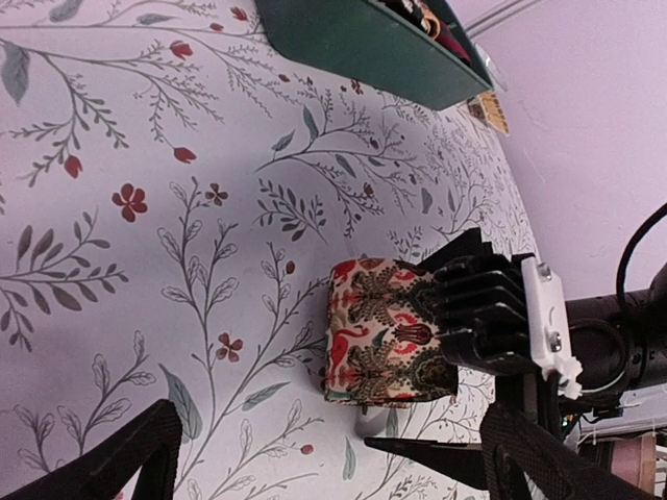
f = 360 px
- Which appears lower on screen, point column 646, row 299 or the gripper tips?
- The gripper tips.
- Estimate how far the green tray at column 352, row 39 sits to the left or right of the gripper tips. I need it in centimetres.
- 1.5 centimetres to the right.
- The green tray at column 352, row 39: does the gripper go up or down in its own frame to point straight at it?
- Up.
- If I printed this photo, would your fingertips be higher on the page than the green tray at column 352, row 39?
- No.
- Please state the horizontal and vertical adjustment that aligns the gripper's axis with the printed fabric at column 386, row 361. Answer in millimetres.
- 24 millimetres to the right / 26 millimetres down.
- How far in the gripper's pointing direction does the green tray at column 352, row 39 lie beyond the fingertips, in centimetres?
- Roughly 21.0 centimetres.
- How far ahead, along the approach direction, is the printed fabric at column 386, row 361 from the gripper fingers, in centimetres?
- Roughly 5.3 centimetres.
